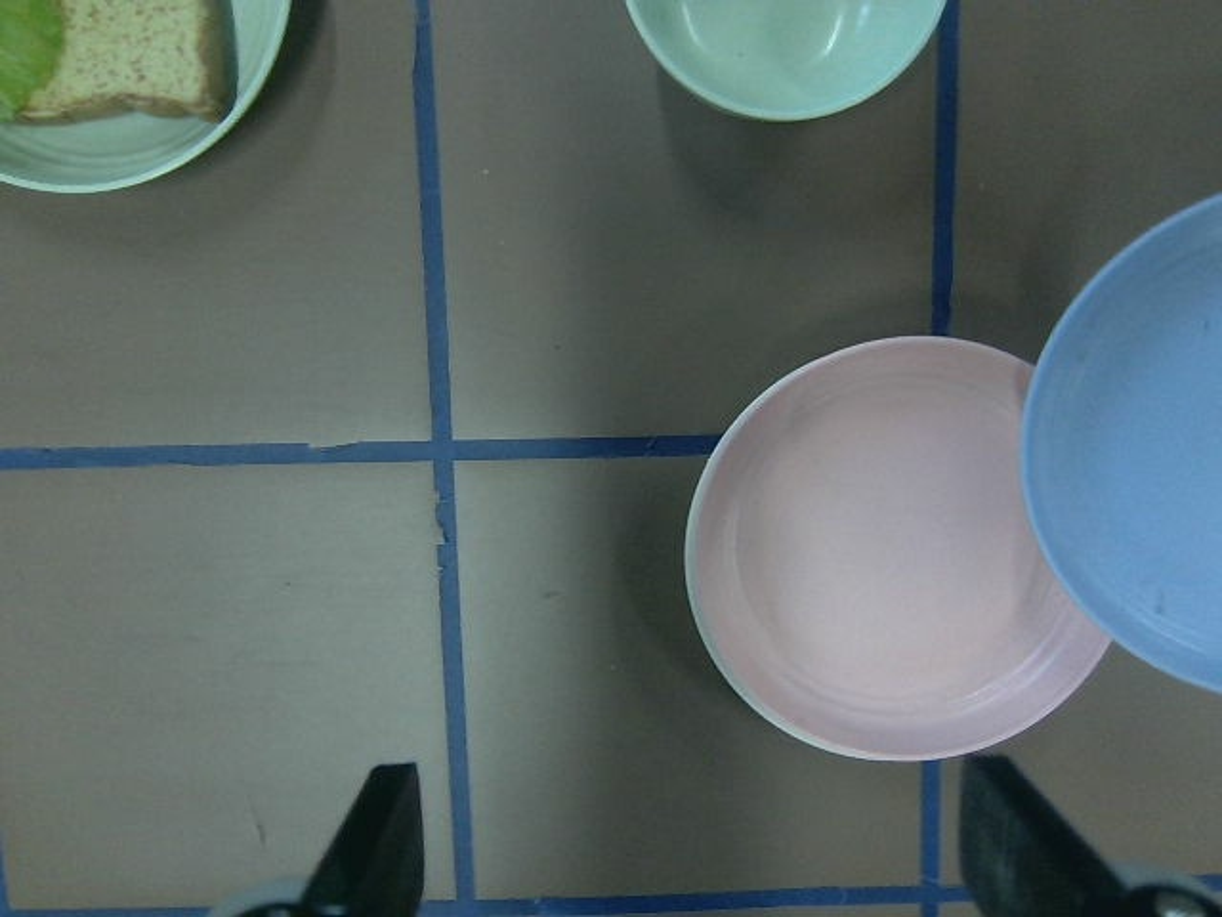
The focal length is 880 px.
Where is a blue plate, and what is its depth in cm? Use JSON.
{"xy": [1121, 421], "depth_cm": 38.1}
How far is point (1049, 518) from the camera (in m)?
0.382
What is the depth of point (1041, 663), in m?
0.429
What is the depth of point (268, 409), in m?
0.430
